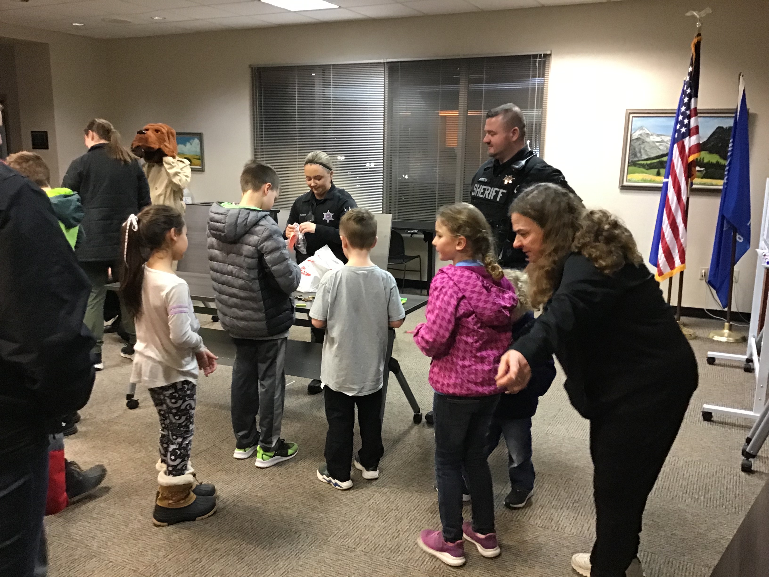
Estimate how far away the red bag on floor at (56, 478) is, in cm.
209.8
